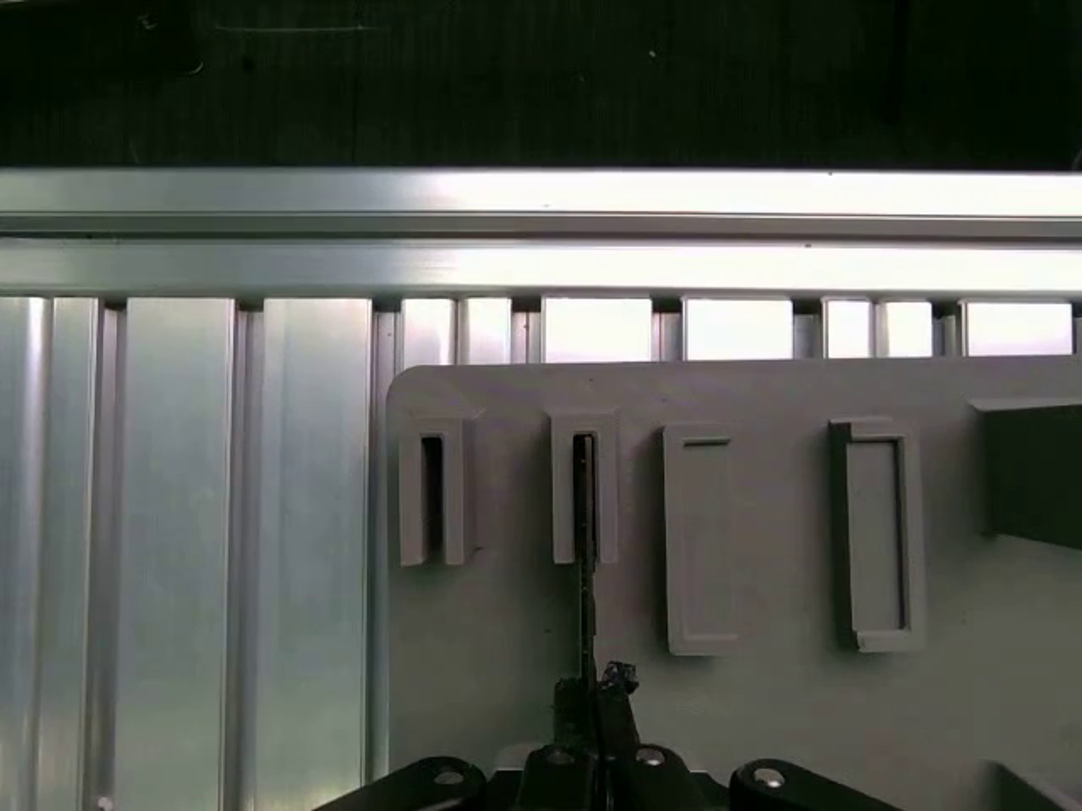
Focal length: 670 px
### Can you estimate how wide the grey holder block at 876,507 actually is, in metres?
The physical width of the grey holder block at 876,507 comes out to 0.021 metres.

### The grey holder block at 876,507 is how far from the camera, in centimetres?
From the viewpoint of this photo, the grey holder block at 876,507 is 17.0 centimetres away.

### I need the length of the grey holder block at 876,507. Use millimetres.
The estimate for the length of the grey holder block at 876,507 is 59 millimetres.

